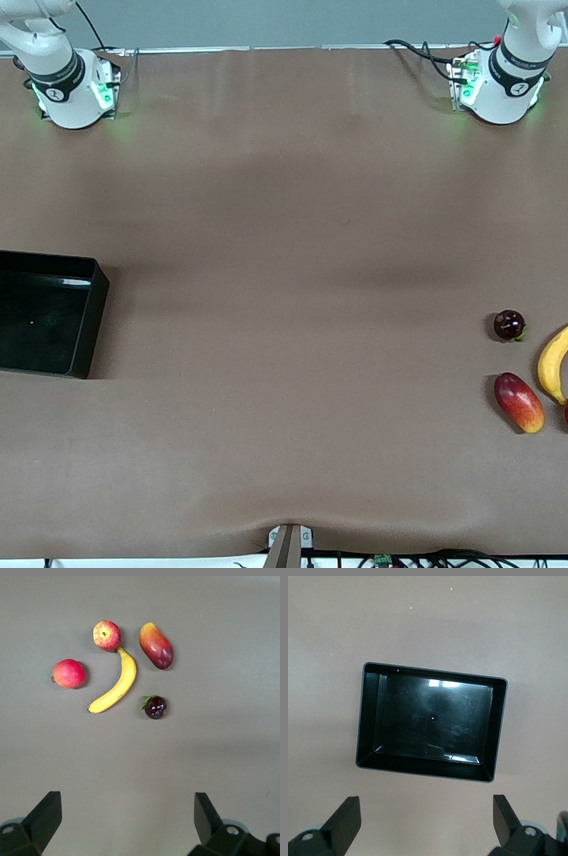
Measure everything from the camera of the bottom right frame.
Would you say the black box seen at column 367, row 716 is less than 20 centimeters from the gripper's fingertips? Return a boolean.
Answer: false
